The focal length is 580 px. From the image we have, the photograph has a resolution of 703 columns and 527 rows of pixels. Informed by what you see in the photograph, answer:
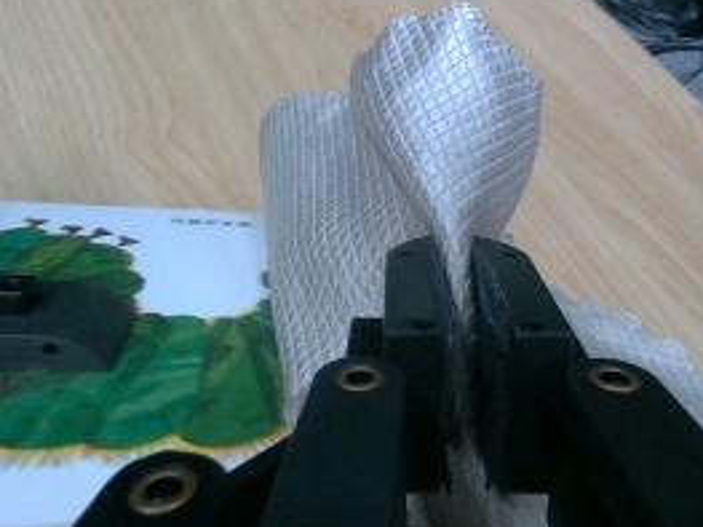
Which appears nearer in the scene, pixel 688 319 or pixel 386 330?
pixel 386 330

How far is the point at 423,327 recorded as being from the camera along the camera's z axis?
0.080 m

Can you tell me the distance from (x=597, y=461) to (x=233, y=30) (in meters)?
0.408

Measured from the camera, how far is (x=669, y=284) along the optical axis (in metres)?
0.327

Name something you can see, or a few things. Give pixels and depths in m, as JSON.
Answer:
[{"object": "white waffle-weave cloth", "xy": [418, 129], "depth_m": 0.119}]

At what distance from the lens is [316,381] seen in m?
0.074

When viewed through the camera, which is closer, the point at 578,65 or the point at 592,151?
the point at 592,151

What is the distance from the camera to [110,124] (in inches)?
14.07

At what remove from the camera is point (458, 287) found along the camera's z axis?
100 mm

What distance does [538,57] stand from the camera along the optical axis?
42.2 cm

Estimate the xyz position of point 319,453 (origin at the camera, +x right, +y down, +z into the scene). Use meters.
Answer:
(-0.003, 0.020, 0.061)

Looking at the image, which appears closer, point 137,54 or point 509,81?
point 509,81

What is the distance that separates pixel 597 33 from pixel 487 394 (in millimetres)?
446

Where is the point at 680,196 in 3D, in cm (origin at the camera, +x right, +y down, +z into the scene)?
(21.5, -4.4, 36.2)

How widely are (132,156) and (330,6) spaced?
7.48 inches

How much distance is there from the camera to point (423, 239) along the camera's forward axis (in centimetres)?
11.1

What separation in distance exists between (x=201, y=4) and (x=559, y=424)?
425mm

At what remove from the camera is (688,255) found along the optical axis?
1.112 feet
